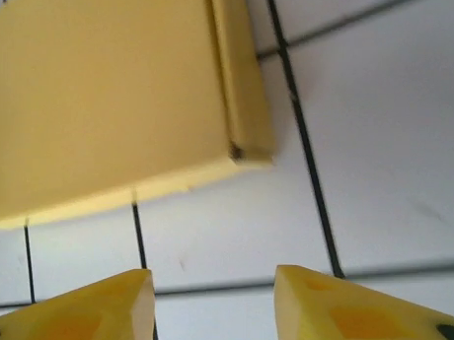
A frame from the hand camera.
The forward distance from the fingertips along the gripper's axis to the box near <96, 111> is 10.8 cm.
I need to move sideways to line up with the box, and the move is 5.5 cm left.
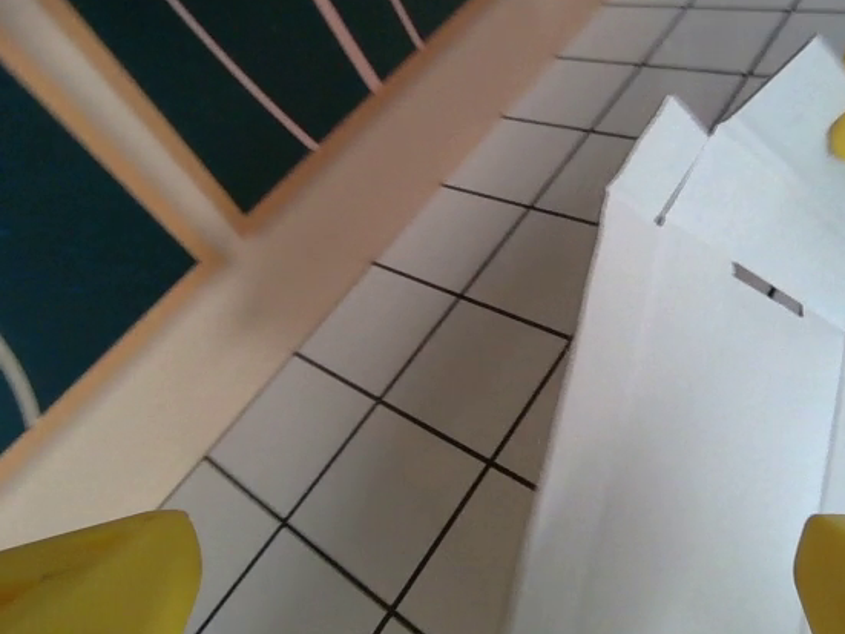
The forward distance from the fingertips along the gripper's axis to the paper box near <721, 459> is 8.7 cm.
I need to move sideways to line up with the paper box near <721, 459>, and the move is 7.3 cm right.
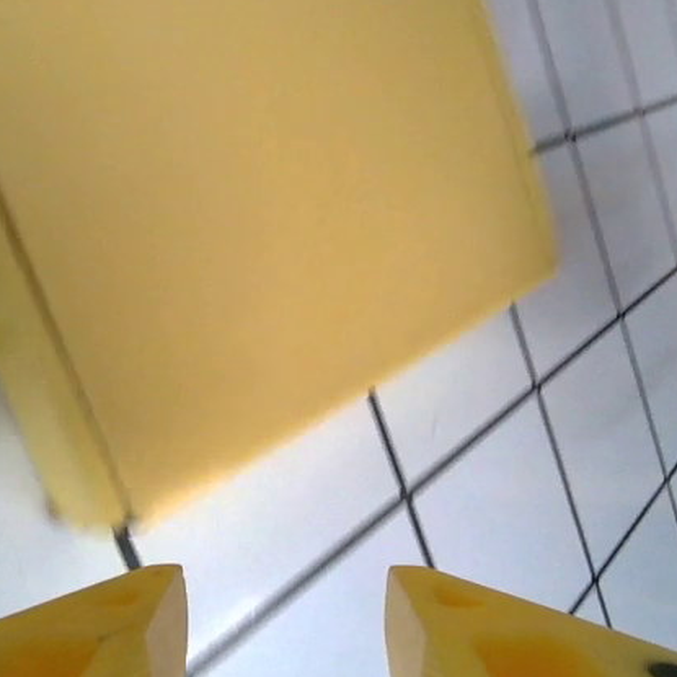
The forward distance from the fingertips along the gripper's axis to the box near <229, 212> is 8.7 cm.
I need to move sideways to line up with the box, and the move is 1.3 cm left.
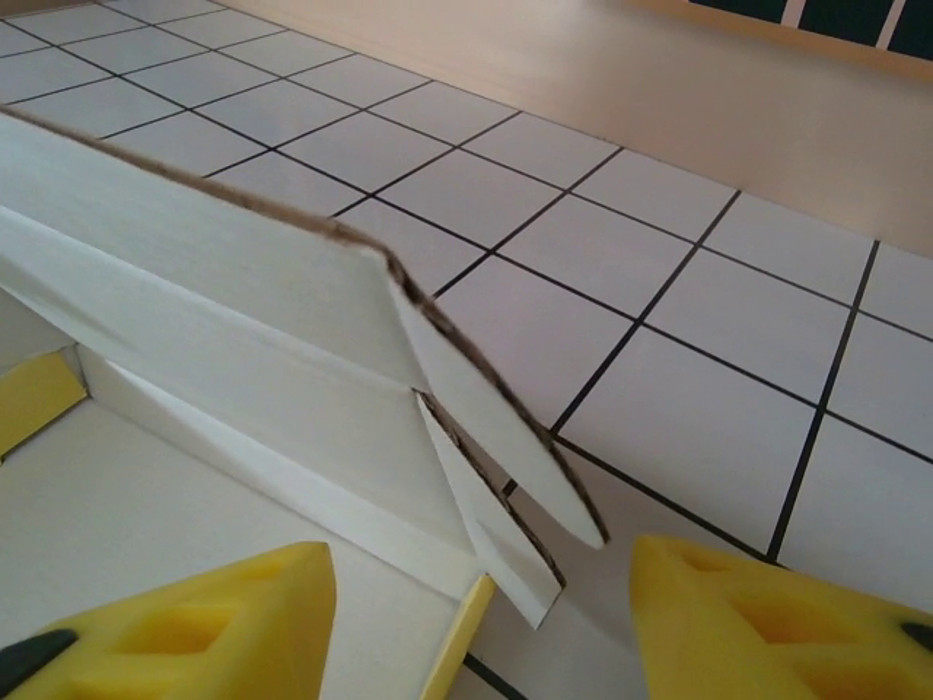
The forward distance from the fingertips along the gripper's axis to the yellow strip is 13.4 cm.
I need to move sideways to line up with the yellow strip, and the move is 18.0 cm left.
